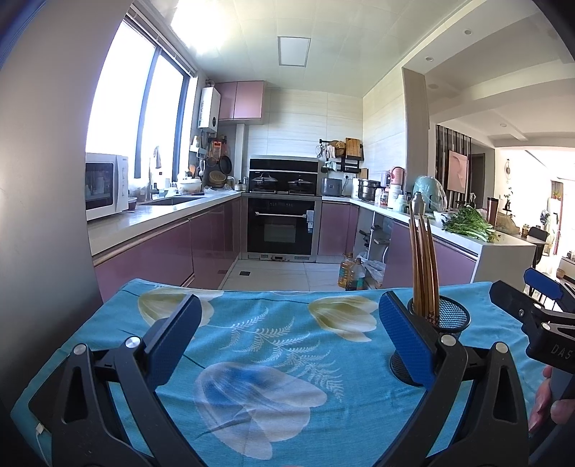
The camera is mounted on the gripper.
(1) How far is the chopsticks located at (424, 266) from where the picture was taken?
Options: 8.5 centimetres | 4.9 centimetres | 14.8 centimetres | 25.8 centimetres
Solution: 25.8 centimetres
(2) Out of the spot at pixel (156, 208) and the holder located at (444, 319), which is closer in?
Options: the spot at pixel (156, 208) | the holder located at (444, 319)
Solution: the holder located at (444, 319)
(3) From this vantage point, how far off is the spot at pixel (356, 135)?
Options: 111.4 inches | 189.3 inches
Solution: 111.4 inches
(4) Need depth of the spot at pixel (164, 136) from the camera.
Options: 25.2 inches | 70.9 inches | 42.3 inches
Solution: 70.9 inches
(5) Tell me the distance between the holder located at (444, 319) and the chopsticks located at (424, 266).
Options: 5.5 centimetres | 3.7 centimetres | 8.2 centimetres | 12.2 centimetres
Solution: 8.2 centimetres
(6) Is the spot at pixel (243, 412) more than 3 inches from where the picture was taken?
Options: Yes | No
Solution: Yes
